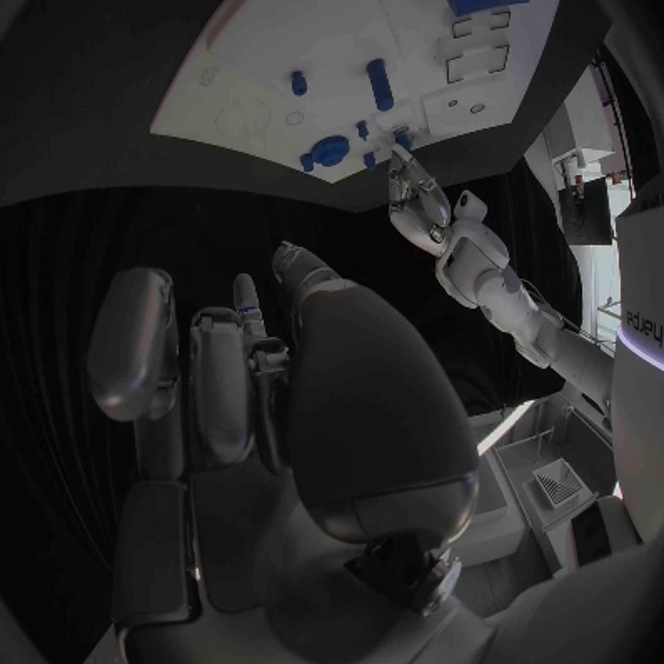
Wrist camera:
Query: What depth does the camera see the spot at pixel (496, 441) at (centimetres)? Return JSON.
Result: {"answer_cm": 154}
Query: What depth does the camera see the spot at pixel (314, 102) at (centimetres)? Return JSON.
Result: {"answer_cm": 18}
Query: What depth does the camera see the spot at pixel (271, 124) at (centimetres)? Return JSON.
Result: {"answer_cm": 21}
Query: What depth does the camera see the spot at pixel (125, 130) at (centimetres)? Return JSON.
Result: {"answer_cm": 12}
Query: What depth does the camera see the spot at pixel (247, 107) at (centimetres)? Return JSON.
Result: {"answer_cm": 17}
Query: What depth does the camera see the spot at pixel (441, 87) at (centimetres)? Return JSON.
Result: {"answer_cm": 19}
